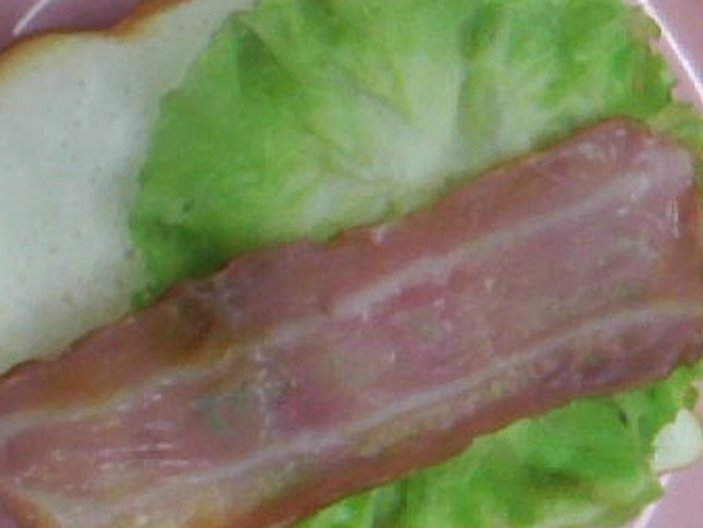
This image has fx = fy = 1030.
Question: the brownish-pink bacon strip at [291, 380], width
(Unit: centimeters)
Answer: It's about 4.3 centimeters across.

